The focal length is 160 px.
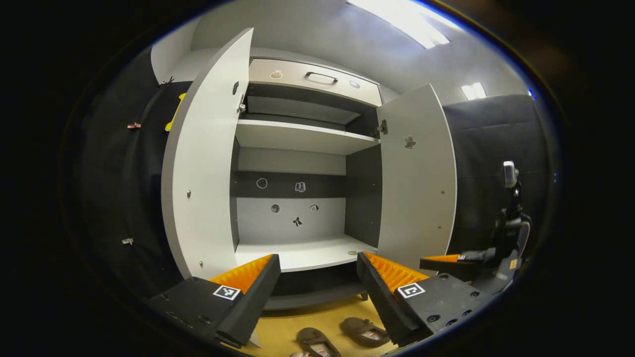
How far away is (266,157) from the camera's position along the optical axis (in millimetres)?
642

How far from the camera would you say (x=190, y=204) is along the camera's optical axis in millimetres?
136

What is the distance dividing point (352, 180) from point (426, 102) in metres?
0.481

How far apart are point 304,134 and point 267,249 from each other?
0.471 meters

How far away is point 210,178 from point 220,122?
4.55 inches

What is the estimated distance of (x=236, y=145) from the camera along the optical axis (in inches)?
20.66

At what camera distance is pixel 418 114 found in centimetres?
35.9

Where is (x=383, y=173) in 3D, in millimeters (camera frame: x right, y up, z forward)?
(228, 32, 509)

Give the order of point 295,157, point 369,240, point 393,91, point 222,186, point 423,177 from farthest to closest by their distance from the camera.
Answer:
point 393,91 → point 295,157 → point 369,240 → point 423,177 → point 222,186

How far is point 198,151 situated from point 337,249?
1.780 ft

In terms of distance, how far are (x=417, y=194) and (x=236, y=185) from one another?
2.111ft

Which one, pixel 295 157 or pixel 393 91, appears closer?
pixel 295 157

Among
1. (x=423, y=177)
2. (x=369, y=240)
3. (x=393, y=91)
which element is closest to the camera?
(x=423, y=177)

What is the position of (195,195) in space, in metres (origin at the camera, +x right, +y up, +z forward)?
(-0.148, -0.019, 0.151)

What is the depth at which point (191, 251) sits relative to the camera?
0.115 m

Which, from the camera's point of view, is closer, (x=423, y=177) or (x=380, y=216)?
(x=423, y=177)

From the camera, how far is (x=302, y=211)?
671 millimetres

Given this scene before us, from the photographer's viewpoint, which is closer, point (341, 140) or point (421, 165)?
point (421, 165)

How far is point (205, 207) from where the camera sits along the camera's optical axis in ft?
0.599

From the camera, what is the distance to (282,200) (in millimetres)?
649

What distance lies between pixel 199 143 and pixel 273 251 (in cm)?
47.3

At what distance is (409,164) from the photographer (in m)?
0.403

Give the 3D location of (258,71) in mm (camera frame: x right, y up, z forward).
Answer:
(-207, 440, 402)
